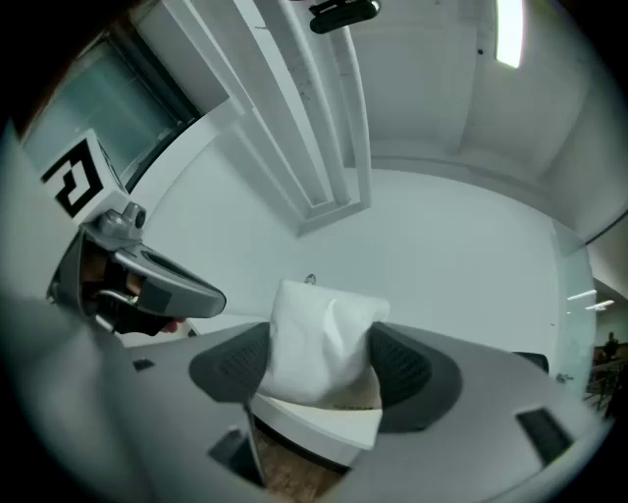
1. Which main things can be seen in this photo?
Gripper jaws, a white soft-looking object, another handheld gripper, a marker cube, white walls, pipes, a window and a ceiling light.
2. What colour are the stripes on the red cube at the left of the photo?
The cube isn't red; it's white with a black square marker pattern on it.
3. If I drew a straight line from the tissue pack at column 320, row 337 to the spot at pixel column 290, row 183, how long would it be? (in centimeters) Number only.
118.7
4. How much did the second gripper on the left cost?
The photo can't show what that gripper cost, so I can't tell.
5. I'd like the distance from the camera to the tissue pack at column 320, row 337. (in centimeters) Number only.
8.6
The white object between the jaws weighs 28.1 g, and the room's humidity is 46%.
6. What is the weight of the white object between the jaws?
The white object weighs 28.1 g.
